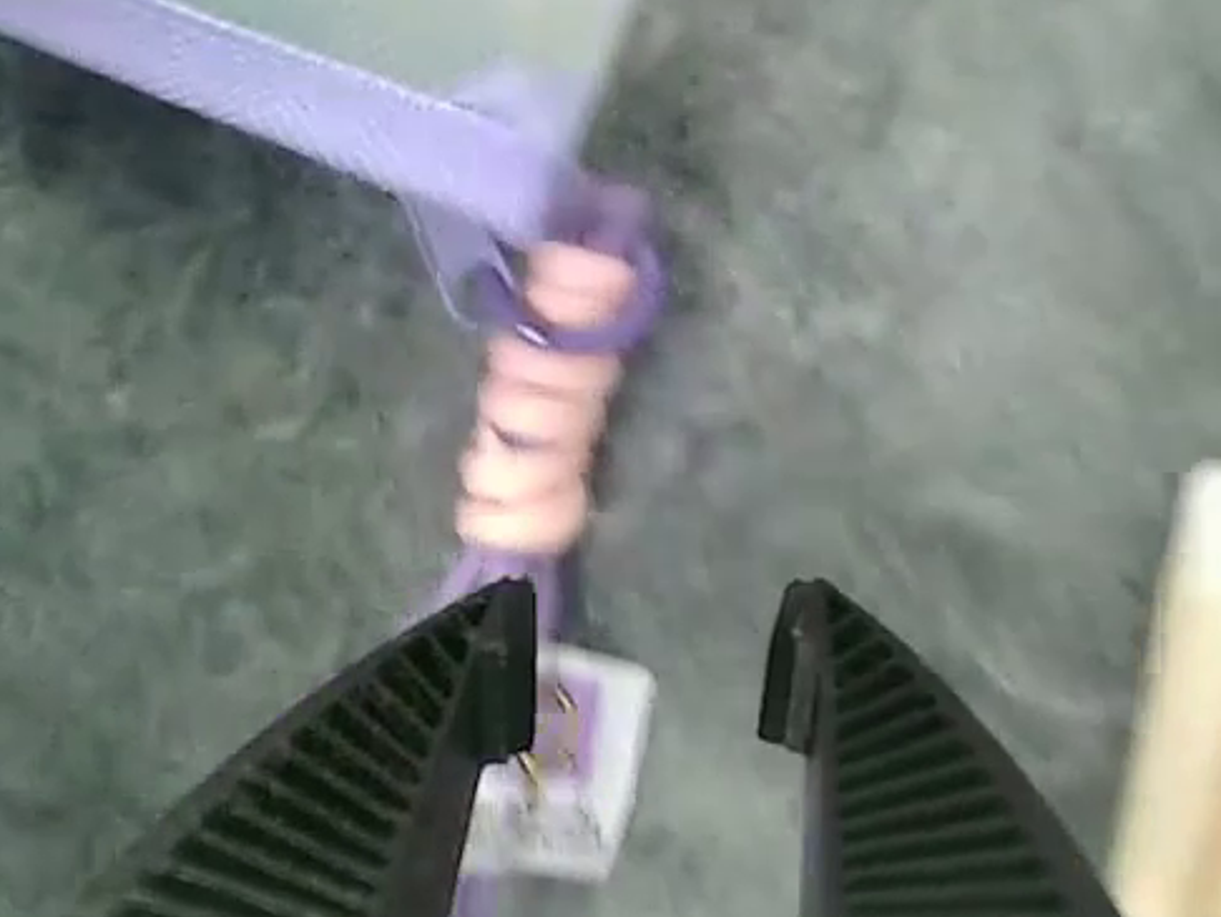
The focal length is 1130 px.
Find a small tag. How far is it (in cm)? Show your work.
Location: (551, 807)
Endpoints: (539, 872), (586, 651)
Size in pixels = sqrt((586 - 539)^2 + (872 - 651)^2) = 226 px
Real size ≈ 2.9 cm
Distance from the camera = focal length * real size / size in pixels = 1130 * 2.9 / 226 = 14.5 cm
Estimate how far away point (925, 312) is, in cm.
15.2
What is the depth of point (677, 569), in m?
0.155
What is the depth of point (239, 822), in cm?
9.2
